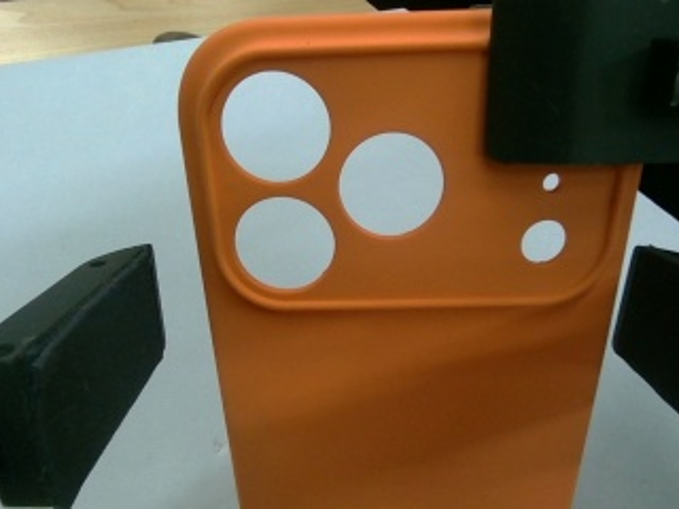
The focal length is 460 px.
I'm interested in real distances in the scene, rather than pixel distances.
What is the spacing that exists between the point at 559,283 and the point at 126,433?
164mm

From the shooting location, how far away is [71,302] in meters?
0.070

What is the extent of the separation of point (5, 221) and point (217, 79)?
19.6cm

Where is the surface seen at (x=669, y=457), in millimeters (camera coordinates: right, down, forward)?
(176, 108, 243)

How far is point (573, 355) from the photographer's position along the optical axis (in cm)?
8.7

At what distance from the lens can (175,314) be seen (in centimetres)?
20.8

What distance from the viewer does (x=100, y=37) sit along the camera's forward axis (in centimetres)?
34.3

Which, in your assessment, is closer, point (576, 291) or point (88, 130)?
point (576, 291)

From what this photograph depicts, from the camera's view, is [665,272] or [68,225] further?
[68,225]

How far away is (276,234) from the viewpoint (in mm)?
254

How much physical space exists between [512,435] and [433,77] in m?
0.073

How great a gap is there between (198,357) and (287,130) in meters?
0.170

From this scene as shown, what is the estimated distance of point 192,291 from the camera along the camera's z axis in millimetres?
217

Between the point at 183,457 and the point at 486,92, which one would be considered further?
the point at 183,457

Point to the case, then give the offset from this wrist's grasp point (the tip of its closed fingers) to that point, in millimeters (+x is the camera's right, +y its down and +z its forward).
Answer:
[399, 372], offset (2, 21, -23)

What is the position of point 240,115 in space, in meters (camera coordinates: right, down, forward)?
(-0.065, -0.092, 0.303)

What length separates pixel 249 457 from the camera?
98 millimetres

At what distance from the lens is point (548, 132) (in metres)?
0.061
